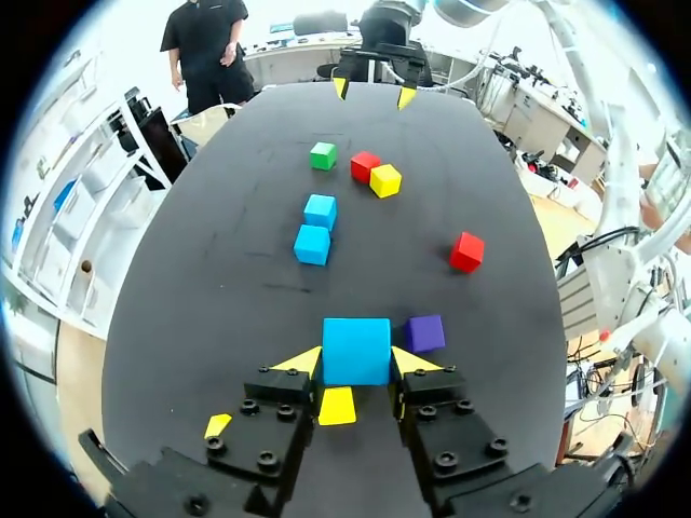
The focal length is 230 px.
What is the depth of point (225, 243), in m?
0.260
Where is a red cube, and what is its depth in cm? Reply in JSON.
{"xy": [469, 248], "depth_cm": 22.8}
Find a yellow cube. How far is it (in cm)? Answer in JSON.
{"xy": [384, 178], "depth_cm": 27.3}
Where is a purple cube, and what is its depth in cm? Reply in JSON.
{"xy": [423, 329], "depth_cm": 18.7}
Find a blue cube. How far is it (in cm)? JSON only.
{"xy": [356, 344], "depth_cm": 9.7}
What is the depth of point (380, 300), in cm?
23.1
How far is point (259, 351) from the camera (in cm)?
20.2
